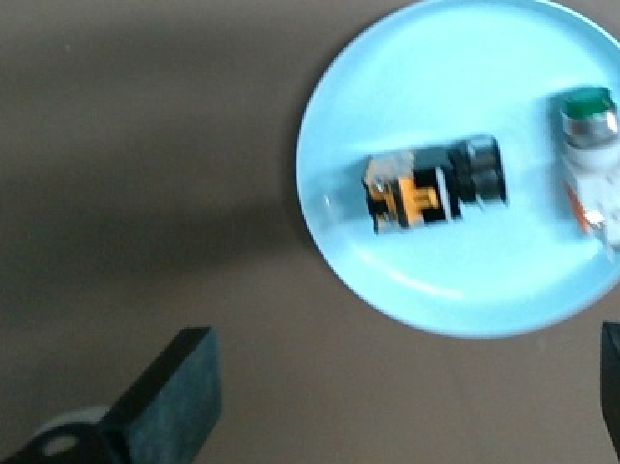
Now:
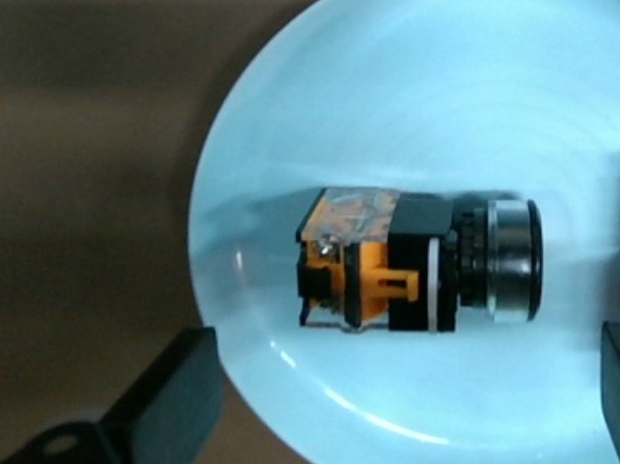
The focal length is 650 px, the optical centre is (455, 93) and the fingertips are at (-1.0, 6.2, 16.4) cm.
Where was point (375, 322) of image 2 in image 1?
[416, 222]
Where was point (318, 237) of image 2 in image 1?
[374, 181]
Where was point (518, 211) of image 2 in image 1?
[486, 144]
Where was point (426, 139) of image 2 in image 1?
[425, 112]
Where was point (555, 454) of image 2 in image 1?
[540, 291]
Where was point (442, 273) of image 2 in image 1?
[448, 187]
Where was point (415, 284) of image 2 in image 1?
[434, 197]
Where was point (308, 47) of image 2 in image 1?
[347, 73]
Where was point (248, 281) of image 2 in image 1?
[336, 215]
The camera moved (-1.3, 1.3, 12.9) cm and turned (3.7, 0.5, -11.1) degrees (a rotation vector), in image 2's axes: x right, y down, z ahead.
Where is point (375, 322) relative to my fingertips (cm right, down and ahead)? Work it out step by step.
In image 1: (416, 222)
Lens distortion: small
Without the rotation = (416, 222) rotated by (-3.7, -0.5, 11.1) degrees = (381, 255)
Parallax in y = 255 - 322 = -67 px
Pixels from centre = 255 - 93 = 162 px
Depth = (focal length * move down - pixels from centre * move ahead) / parallax = (650 * 1.3 - 162 * 12.9) / (-67) = (845 - 2089.8) / (-67) = -1244.8 / (-67) = 18.6 cm
Right of the camera = (x - centre x) * depth / focal length = (375 - 455) * 18.6 / 650 = -2.3 cm
Down from the camera = (y - centre y) * depth / focal length = (322 - 93) * 18.6 / 650 = 6.6 cm
Offset = (right, down, depth) - fingertips = (-2.3, 6.6, 18.6) - (-1.0, 6.2, 16.4) = (-1.3, 0.4, 2.2) cm
Between the fingers? no
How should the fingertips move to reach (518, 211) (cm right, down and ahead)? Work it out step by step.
In image 1: (486, 144)
Lens distortion: small
Without the rotation = (486, 144) rotated by (-3.7, -0.5, 11.1) degrees = (466, 191)
Parallax in x = 466 - 518 = -52 px
Pixels from centre = 466 - 455 = 11 px
Depth = (focal length * move right - pixels from centre * move ahead) / parallax = (650 * (-1.3) - 11 * 12.9) / (-52) = (-845 - 141.9) / (-52) = -986.9 / (-52) = 19.0 cm
Right of the camera = (x - centre x) * depth / focal length = (518 - 455) * 19.0 / 650 = 1.8 cm
Down from the camera = (y - centre y) * depth / focal length = (211 - 93) * 19.0 / 650 = 3.4 cm
Offset = (right, down, depth) - fingertips = (1.8, 3.4, 19.0) - (-1.0, 6.2, 16.4) = (2.8, -2.8, 2.6) cm
Between the fingers? no
